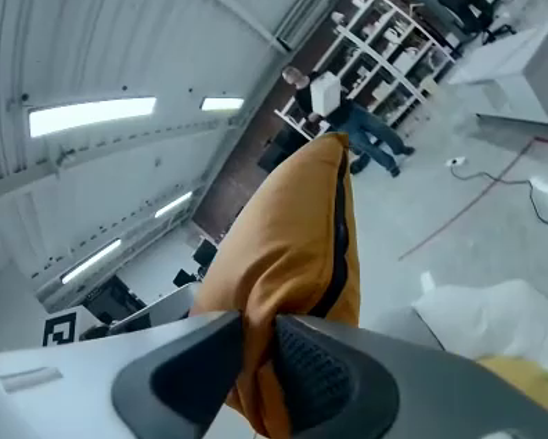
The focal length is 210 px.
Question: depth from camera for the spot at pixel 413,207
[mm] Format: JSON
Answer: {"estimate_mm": 1620}

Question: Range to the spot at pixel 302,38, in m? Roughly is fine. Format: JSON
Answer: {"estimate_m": 3.40}

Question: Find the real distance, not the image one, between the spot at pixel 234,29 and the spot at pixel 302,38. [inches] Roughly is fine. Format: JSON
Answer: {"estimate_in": 77}

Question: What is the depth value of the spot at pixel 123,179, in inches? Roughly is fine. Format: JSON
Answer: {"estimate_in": 108}

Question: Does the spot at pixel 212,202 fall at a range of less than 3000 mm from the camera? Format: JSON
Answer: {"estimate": false}

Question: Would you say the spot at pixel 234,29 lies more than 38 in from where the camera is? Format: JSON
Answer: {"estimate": true}

